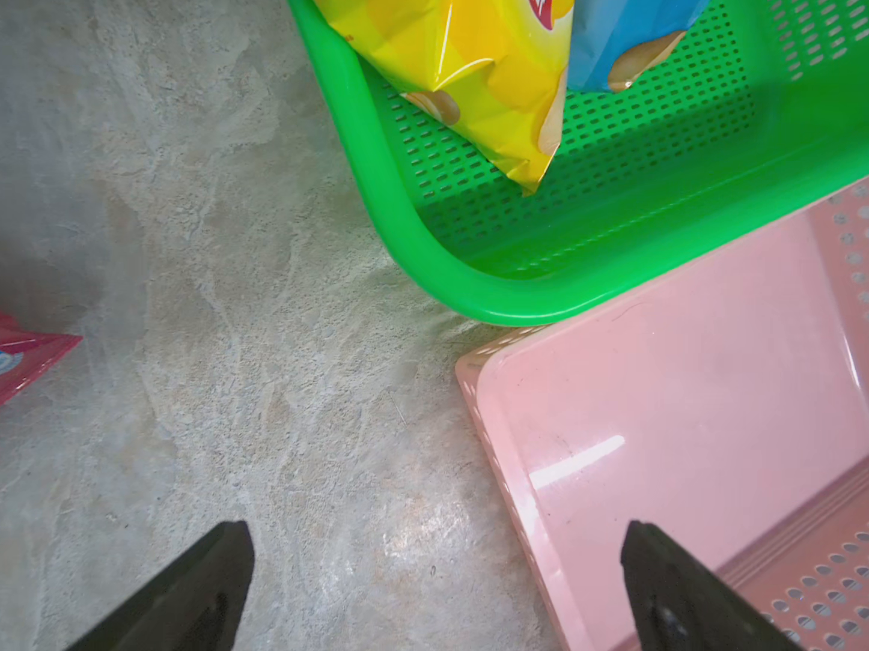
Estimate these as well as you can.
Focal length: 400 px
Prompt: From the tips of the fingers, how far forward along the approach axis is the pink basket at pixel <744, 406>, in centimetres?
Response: 16.9

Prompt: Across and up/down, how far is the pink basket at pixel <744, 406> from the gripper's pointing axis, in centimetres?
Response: right by 22.3 / down by 10.8

